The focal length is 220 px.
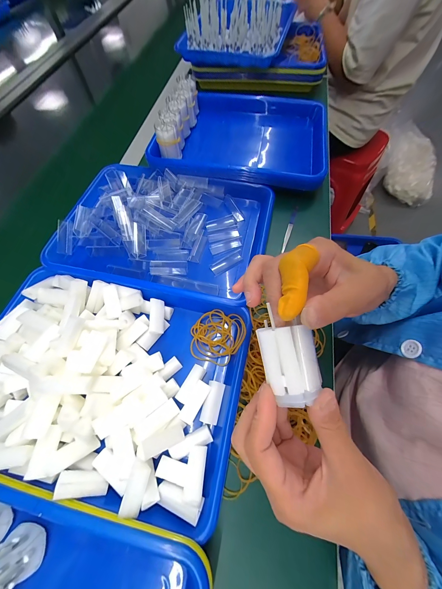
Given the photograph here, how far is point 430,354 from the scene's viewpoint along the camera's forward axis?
22.4cm

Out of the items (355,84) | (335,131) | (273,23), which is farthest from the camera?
(335,131)

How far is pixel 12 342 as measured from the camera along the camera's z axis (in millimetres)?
264

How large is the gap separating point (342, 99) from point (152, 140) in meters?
0.777

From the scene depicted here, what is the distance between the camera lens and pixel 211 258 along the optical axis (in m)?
0.358

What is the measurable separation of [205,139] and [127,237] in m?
0.328

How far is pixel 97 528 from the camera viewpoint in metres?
0.190

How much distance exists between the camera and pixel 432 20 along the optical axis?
523mm

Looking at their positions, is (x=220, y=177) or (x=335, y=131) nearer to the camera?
(x=220, y=177)

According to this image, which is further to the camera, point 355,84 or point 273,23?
point 355,84

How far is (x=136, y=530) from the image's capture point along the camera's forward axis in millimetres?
193

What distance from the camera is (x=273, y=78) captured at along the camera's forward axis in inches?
22.77

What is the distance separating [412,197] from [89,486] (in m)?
1.889

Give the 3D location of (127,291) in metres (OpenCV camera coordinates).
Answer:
(-0.131, -0.004, 0.311)

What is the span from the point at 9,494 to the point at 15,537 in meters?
0.036

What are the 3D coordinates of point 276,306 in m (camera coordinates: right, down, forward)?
(0.042, 0.009, 0.165)

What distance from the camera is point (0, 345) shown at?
263 millimetres

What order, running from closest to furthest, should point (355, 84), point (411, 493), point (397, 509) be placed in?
point (397, 509) < point (411, 493) < point (355, 84)

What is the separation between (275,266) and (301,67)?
68.7cm

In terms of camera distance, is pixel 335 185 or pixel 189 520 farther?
pixel 335 185

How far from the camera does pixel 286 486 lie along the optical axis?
141 mm

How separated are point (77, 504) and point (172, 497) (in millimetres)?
86

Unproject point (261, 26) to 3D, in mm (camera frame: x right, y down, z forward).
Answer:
(108, -712, 589)
